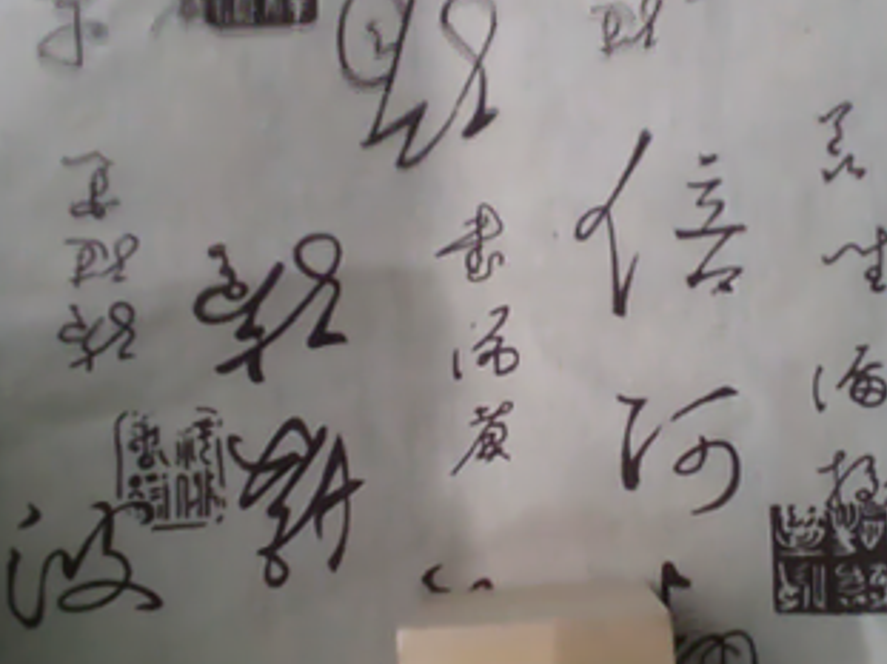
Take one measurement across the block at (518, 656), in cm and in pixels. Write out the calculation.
Real size: about 5.9 cm
Endpoints: (397, 656), (674, 656)
Size in pixels = 674 - 397 = 277 px
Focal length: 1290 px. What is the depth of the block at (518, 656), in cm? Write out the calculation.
Depth = focal length * real size / size in pixels = 1290 * 5.9 / 277 = 27.5 cm
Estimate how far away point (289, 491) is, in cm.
33.2
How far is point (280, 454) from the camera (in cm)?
33.4
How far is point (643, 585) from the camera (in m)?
0.322
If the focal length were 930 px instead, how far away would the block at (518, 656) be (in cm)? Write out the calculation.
Depth = focal length * real size / size in pixels = 930 * 5.9 / 277 = 19.8 cm
